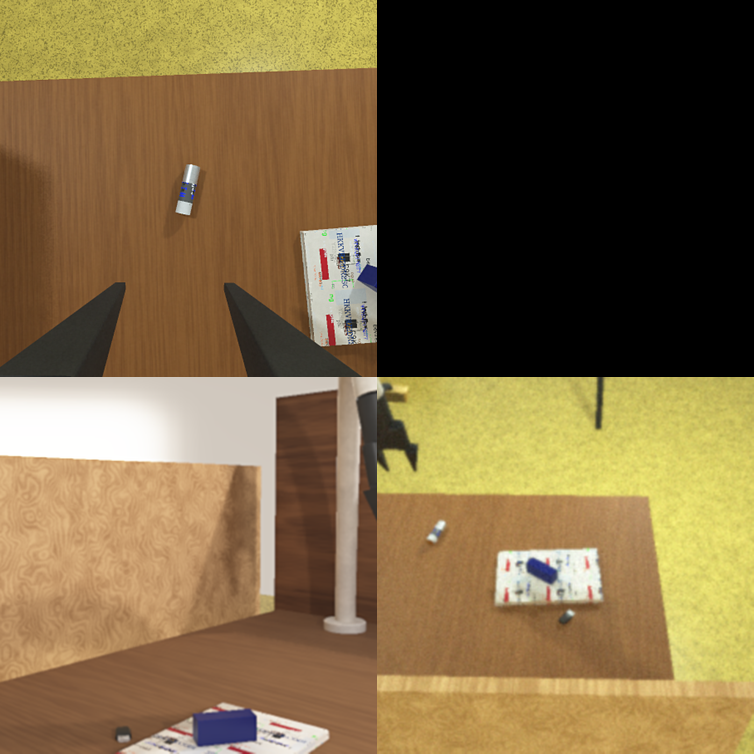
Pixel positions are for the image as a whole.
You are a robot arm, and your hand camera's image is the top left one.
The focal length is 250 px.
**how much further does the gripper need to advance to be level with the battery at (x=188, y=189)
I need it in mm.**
227 mm.

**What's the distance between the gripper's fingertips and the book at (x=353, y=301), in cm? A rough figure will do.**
35 cm.

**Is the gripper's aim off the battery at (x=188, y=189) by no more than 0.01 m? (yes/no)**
No.

